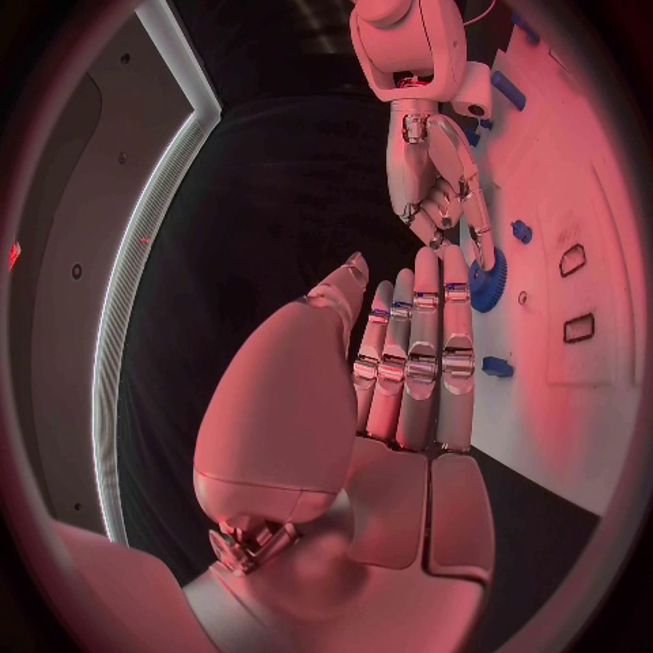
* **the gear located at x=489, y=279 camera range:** 14.9 centimeters
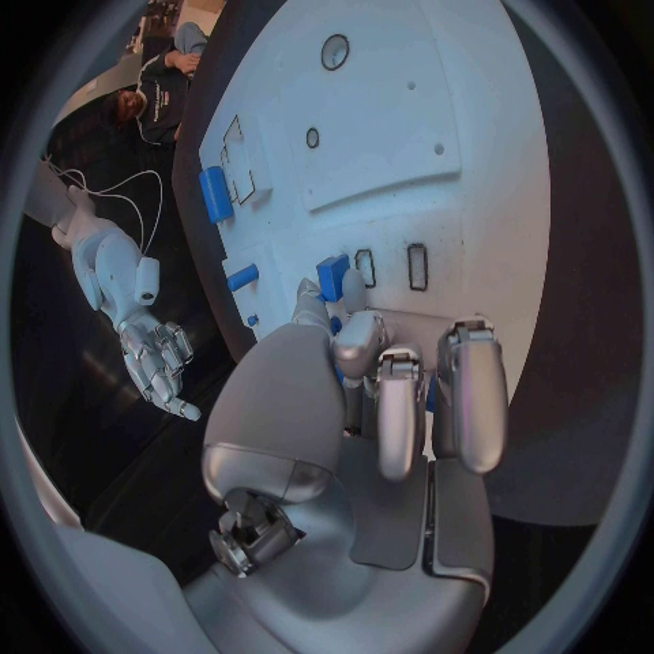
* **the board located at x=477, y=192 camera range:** 6.4 centimeters
